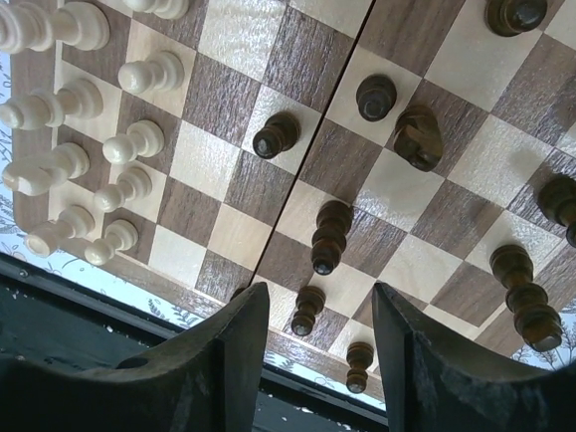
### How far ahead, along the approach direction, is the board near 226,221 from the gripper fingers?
5.5 centimeters

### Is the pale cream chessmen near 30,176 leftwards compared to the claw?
yes

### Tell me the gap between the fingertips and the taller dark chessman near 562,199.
10.2 centimeters

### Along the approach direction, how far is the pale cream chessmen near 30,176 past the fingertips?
4.9 centimeters

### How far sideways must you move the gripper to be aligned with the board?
left by 4.7 centimeters

